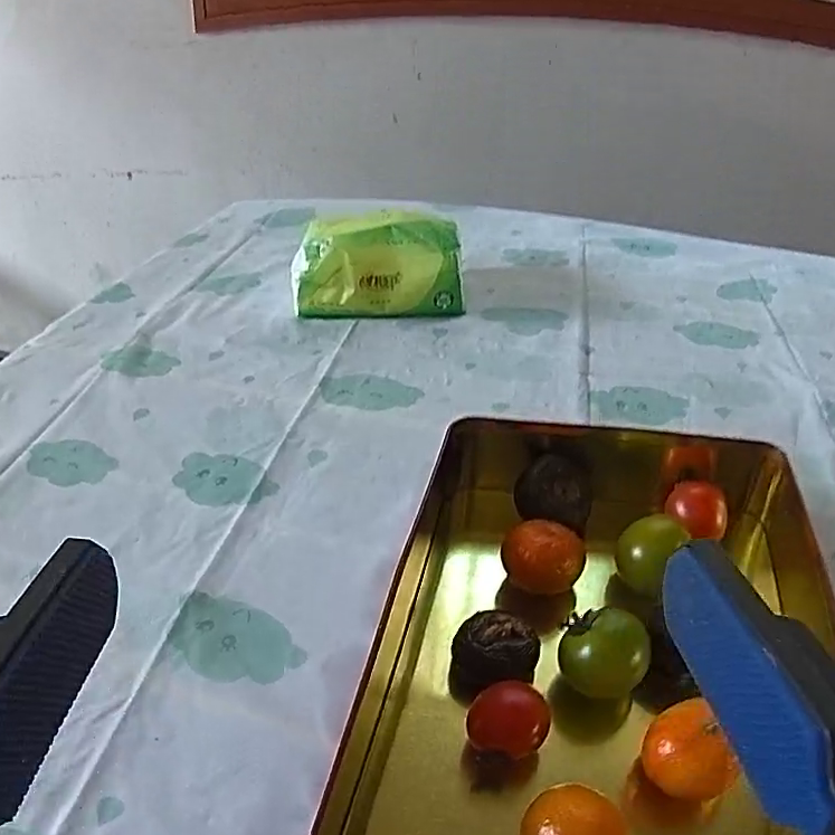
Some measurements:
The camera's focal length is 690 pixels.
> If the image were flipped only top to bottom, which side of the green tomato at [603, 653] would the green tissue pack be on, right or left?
Left
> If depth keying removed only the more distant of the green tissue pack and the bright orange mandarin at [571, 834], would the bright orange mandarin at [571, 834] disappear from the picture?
No
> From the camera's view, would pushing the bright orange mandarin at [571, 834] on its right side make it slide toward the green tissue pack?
Yes
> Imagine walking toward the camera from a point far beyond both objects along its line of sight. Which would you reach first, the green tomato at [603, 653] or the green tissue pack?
The green tissue pack
